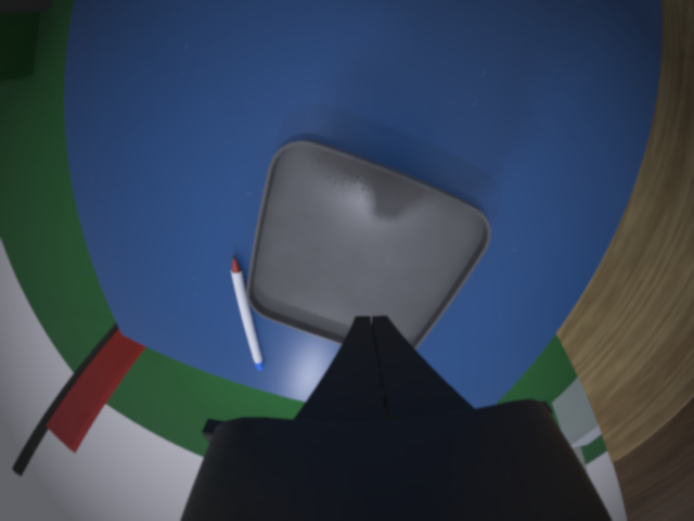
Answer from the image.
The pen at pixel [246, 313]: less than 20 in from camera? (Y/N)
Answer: Y
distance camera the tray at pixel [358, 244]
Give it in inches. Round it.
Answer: Approx. 8 in
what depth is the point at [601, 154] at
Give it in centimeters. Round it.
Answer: Approx. 13 cm
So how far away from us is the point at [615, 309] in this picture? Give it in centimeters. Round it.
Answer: Approx. 34 cm
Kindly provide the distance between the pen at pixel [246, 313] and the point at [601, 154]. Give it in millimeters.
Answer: Approx. 320 mm
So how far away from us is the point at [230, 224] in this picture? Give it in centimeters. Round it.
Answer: Approx. 20 cm
